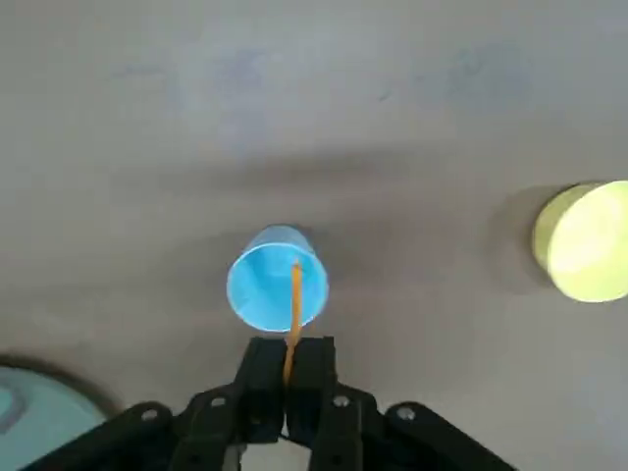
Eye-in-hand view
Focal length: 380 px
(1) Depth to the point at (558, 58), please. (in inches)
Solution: roughly 13.2 inches
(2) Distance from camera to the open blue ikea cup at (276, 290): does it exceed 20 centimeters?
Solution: yes
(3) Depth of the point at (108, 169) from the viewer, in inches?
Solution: roughly 13.2 inches
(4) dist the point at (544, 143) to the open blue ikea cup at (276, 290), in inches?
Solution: roughly 11.5 inches
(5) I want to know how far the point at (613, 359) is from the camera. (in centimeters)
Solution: roughly 44.7 centimeters
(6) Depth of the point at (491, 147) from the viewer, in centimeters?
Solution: roughly 35.6 centimeters
